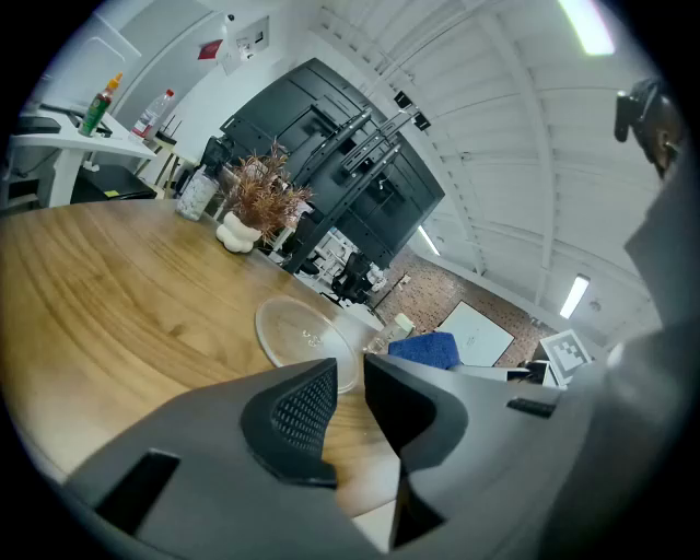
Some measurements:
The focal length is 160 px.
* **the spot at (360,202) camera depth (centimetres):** 80.9
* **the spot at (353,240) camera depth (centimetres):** 84.6
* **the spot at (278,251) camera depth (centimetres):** 225.4
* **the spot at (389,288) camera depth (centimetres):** 500.1
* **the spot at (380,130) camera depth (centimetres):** 63.3
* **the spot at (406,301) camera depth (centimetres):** 456.4
